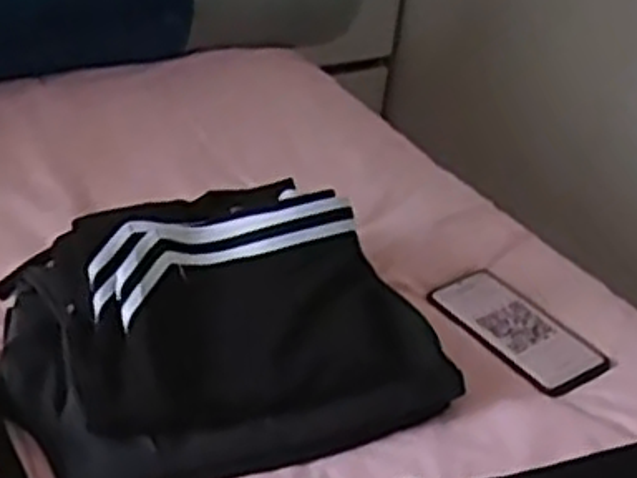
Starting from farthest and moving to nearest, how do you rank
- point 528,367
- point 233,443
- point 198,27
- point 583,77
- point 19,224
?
1. point 583,77
2. point 198,27
3. point 19,224
4. point 528,367
5. point 233,443

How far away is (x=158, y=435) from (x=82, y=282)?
0.144 meters

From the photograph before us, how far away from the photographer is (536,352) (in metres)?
0.908

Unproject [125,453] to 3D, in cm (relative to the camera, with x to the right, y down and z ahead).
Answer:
(-13.7, 15.3, 70.3)

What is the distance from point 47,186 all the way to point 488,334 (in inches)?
19.02

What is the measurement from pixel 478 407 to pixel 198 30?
74.8cm

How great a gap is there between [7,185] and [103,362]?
0.404 metres

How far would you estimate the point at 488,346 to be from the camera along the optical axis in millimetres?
915

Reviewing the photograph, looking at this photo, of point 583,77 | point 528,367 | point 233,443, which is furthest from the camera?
point 583,77

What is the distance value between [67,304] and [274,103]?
0.529 m

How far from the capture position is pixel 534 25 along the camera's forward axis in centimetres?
191.9

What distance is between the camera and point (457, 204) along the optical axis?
42.93 inches

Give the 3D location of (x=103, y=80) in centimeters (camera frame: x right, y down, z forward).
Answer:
(-28.3, -20.9, 130.9)

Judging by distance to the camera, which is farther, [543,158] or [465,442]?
[543,158]

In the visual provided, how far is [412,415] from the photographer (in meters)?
0.796

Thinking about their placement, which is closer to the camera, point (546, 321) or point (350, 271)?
point (350, 271)

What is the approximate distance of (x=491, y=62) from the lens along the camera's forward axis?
201.7 cm

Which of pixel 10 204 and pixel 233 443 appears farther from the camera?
pixel 10 204

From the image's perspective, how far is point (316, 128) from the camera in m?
1.220

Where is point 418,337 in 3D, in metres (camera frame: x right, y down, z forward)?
(0.079, 0.079, 0.804)

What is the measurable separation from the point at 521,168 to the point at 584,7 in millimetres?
332

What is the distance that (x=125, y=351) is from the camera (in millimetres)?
725

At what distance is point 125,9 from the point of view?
1.323 meters
